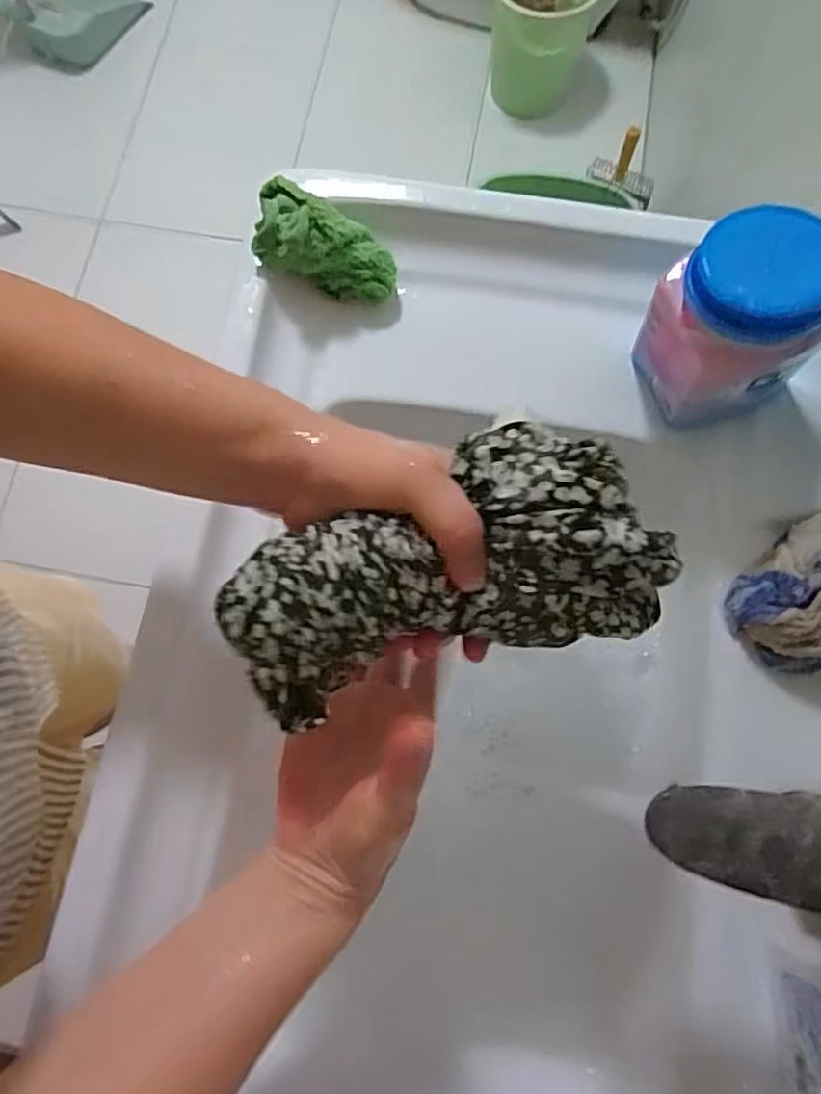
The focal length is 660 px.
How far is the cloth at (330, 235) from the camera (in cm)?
46.0
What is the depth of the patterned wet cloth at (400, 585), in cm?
29.5
